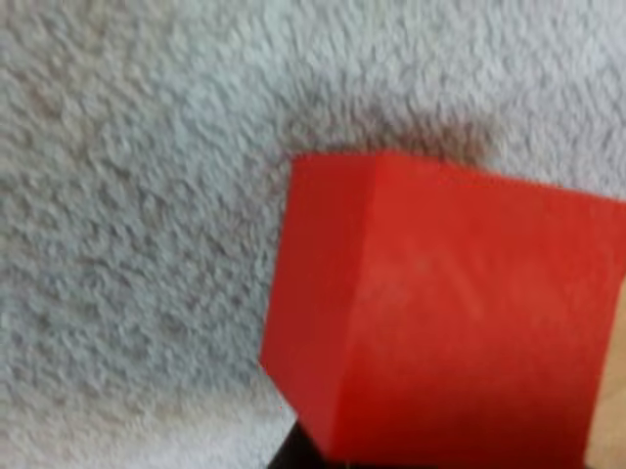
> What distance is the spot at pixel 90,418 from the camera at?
about 4.9 in
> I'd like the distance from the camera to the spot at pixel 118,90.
about 3.4 in
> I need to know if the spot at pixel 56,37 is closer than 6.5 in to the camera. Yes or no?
yes
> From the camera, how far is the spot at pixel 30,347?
about 4.4 in
